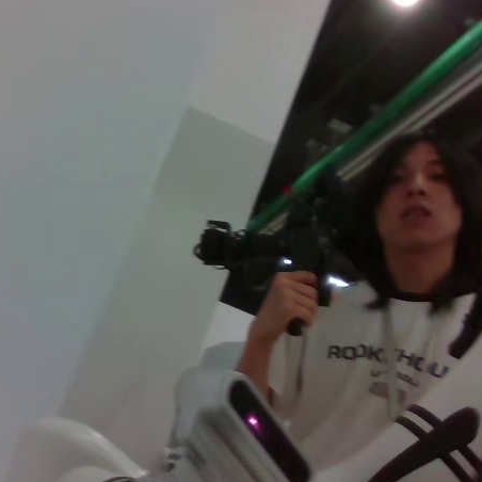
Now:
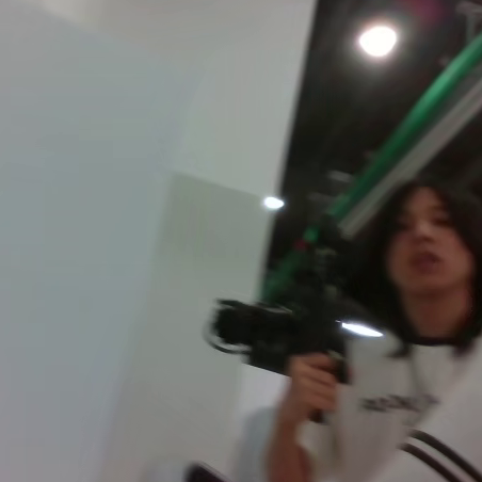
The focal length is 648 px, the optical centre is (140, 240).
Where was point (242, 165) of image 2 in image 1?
[251, 103]
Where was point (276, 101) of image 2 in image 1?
[295, 40]
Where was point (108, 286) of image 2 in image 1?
[107, 211]
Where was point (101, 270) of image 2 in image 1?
[103, 194]
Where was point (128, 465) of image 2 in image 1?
[98, 386]
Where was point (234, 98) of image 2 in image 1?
[252, 31]
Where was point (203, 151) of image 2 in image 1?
[212, 83]
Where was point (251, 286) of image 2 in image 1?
[243, 224]
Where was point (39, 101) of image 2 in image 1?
[57, 5]
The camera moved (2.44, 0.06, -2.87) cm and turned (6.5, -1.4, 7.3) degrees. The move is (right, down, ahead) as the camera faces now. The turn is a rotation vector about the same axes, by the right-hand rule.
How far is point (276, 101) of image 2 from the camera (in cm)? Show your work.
In image 1: (295, 40)
Lens distortion: small
Without the rotation = (295, 40) rotated by (-6.5, 1.4, -7.3) degrees = (285, 99)
Shift in x = 285 - 276 = 9 px, too small to triangulate
Depth by eye ≈ 221.4 cm
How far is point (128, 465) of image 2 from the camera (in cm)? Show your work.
In image 1: (98, 386)
Lens distortion: small
Without the rotation = (98, 386) rotated by (-6.5, 1.4, -7.3) degrees = (137, 469)
Shift in x = 137 - 128 = 9 px, too small to triangulate
Depth by eye ≈ 166.6 cm
